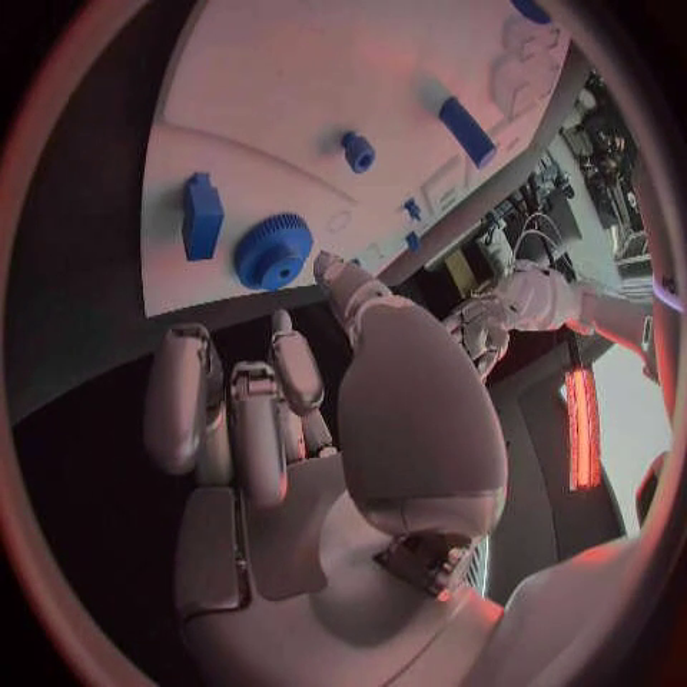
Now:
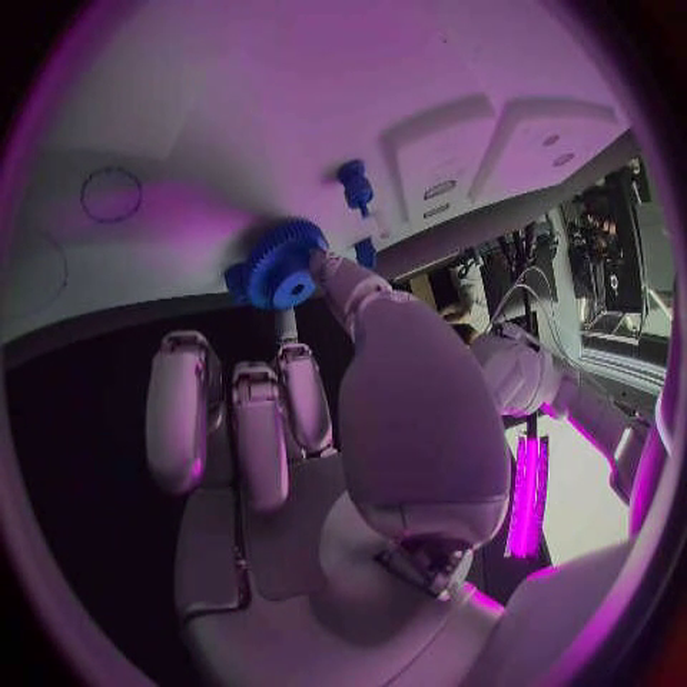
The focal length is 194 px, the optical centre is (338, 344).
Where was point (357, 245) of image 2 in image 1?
[408, 237]
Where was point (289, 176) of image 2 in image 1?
[387, 210]
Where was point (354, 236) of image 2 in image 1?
[406, 232]
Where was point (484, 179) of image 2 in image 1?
[470, 178]
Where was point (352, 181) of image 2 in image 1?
[411, 206]
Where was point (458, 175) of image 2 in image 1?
[455, 184]
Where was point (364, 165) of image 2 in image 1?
[413, 198]
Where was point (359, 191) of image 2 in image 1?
[415, 210]
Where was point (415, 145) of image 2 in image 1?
[433, 184]
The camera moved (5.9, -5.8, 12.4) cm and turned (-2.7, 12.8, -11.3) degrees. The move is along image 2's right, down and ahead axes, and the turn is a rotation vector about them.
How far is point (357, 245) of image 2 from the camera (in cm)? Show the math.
In image 1: (408, 237)
Lens distortion: too large to triangulate
Estimated depth: about 19.4 cm
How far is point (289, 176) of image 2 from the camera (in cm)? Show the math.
In image 1: (387, 210)
Lens distortion: too large to triangulate
Estimated depth: about 7.7 cm
